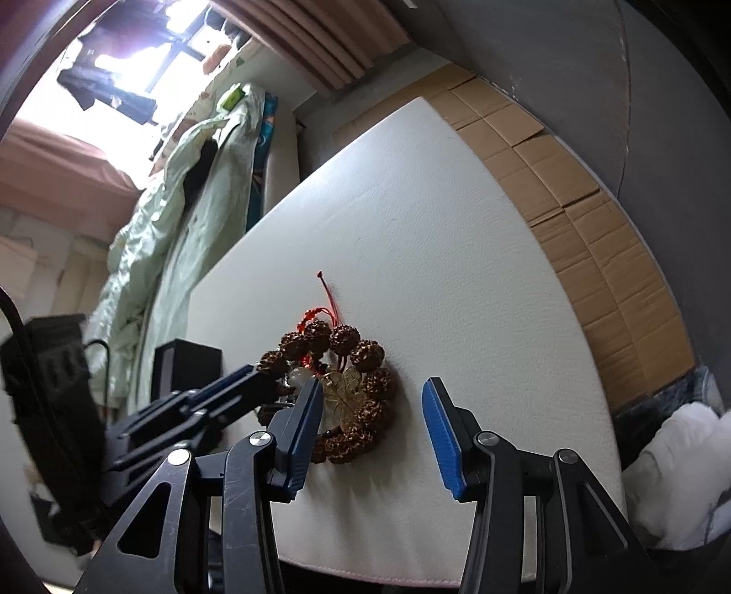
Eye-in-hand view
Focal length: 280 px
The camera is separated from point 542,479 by 5.9cm.
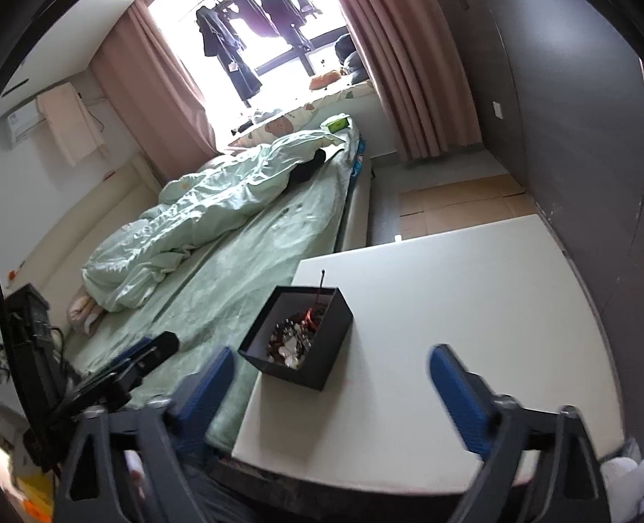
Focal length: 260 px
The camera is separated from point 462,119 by 130.5cm.
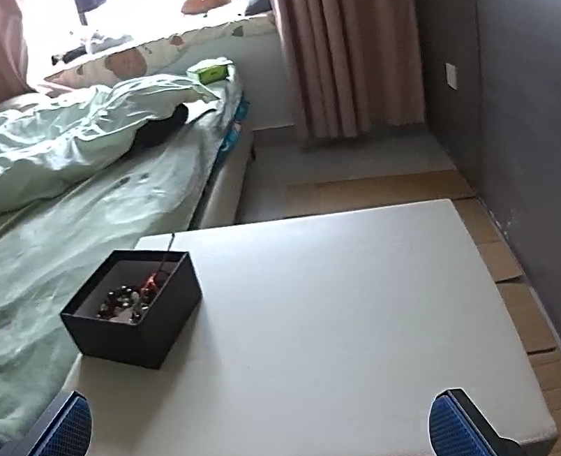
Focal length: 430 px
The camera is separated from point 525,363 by 30.1cm.
